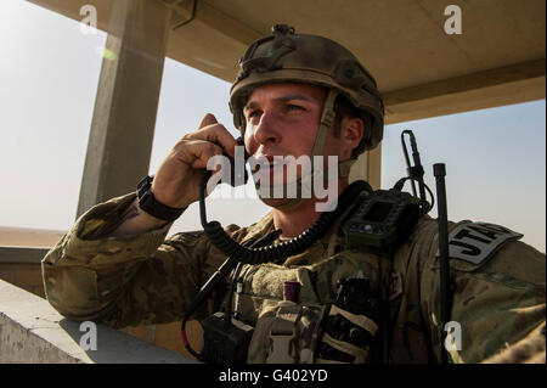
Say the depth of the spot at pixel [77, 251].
30.3 inches.
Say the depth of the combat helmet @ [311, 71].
32.0 inches.
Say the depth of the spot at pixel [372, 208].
28.5 inches.
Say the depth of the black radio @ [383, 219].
27.3 inches.
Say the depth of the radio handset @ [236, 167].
31.8 inches.
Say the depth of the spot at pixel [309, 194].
31.9 inches.
